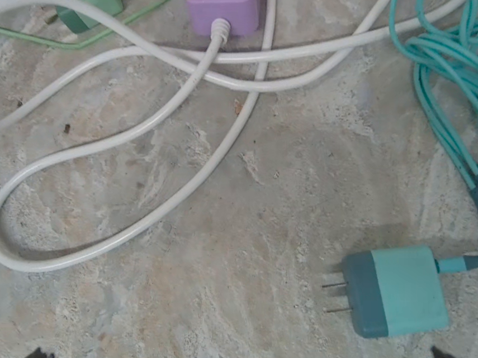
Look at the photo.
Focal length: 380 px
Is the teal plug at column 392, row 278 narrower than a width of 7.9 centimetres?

Yes

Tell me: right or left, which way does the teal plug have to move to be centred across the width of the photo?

Left

